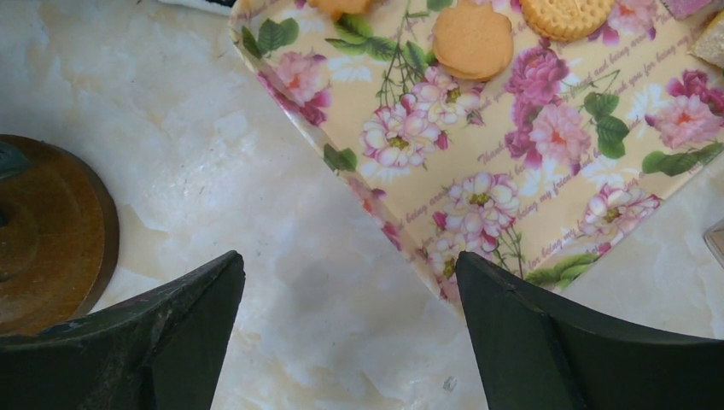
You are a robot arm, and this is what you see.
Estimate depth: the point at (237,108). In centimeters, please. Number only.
19.7

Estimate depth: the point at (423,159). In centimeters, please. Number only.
19.2

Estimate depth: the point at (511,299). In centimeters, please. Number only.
9.9

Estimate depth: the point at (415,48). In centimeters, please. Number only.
19.7

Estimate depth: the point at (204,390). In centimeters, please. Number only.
11.0

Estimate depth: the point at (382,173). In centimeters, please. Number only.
19.1

